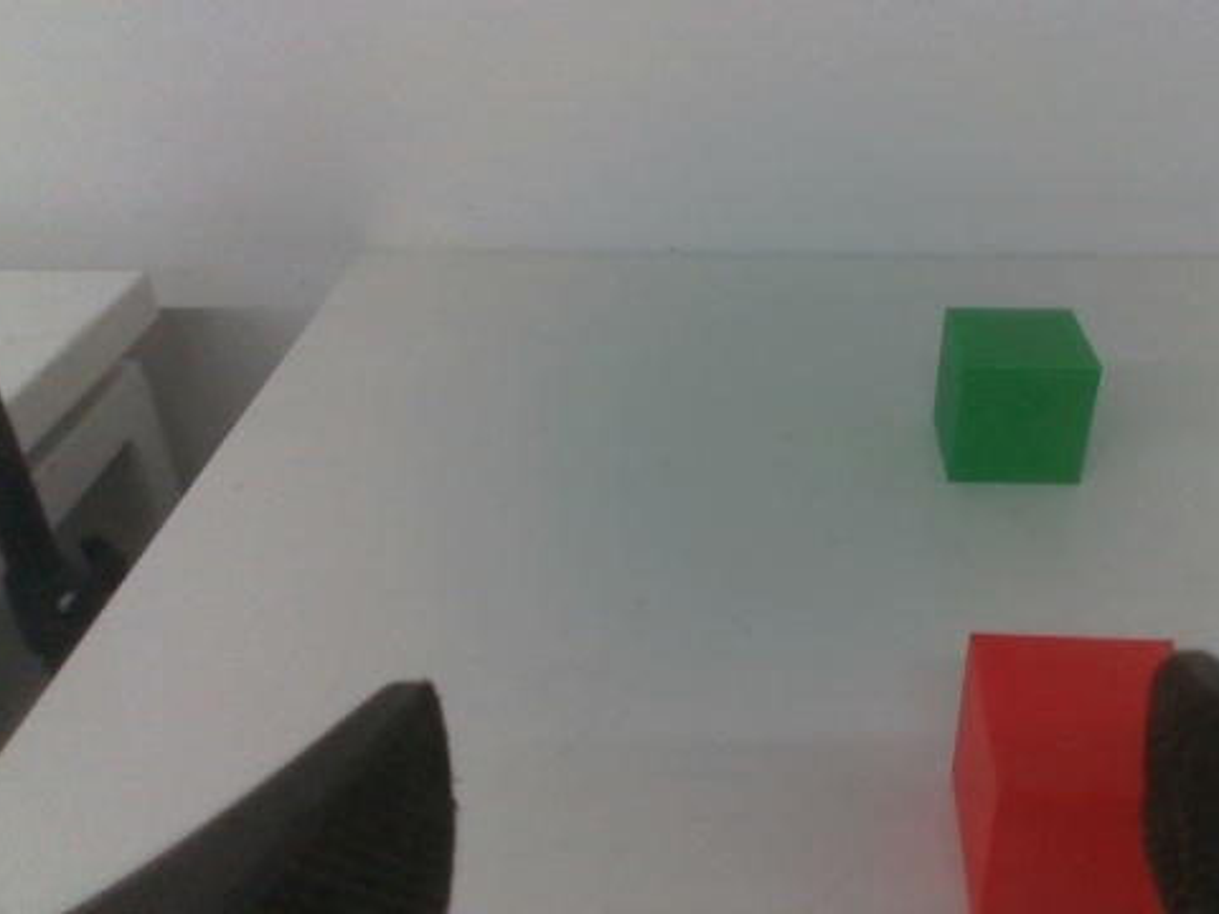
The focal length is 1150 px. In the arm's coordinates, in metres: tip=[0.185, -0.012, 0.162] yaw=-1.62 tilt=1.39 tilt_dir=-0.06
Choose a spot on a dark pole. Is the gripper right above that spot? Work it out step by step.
Dark pole: at (11, 483)
Where the gripper would land: below the image
Error right in the image ≈ -0.288 m
Error up in the image ≈ 0.288 m
Image right, in the arm's axes = (cos(yaw), sin(yaw)) = (cos(-1.62), sin(-1.62)) = (-0.049, -0.999)
Image up, in the arm's axes = (-sin(yaw), cos(yaw)) = (0.999, -0.049)
Move = error right × image right + error up × image up = -0.288 × (-0.049, -0.999) + 0.288 × (0.999, -0.049) = (0.302, 0.274) m
Goal = tip + move = (0.185, -0.012) + (0.302, 0.274) = (0.487, 0.262) m
Length of the move = √(0.302² + 0.274²) = 0.408 m
Lined up (within 0.02 m)? 0.408 ≥ 0.02, so no
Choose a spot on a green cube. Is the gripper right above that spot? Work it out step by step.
Green cube: at (1019, 392)
Where the gripper would land: below the image
Error right in the image ≈ 0.096 m
Error up in the image ≈ 0.297 m
Image right, in the arm's axes = (cos(yaw), sin(yaw)) = (cos(-1.62), sin(-1.62)) = (-0.049, -0.999)
Image up, in the arm's axes = (-sin(yaw), cos(yaw)) = (0.999, -0.049)
Move = error right × image right + error up × image up = 0.096 × (-0.049, -0.999) + 0.297 × (0.999, -0.049) = (0.292, -0.110) m
Goal = tip + move = (0.185, -0.012) + (0.292, -0.110) = (0.477, -0.122) m
Length of the move = √(0.292² + (-0.110)²) = 0.312 m
Lined up (within 0.02 m)? 0.312 ≥ 0.02, so no
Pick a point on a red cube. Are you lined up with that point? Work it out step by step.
Red cube: at (1052, 765)
Where the gripper would land: below the image
Error right in the image ≈ 0.061 m
Error up in the image ≈ 0.091 m
Image right, in the arm's axes = (cos(yaw), sin(yaw)) = (cos(-1.62), sin(-1.62)) = (-0.049, -0.999)
Image up, in the arm's axes = (-sin(yaw), cos(yaw)) = (0.999, -0.049)
Move = error right × image right + error up × image up = 0.061 × (-0.049, -0.999) + 0.091 × (0.999, -0.049) = (0.088, -0.065) m
Goal = tip + move = (0.185, -0.012) + (0.088, -0.065) = (0.273, -0.077) m
Length of the move = √(0.088² + (-0.065)²) = 0.109 m
Lined up (within 0.02 m)? 0.109 ≥ 0.02, so no
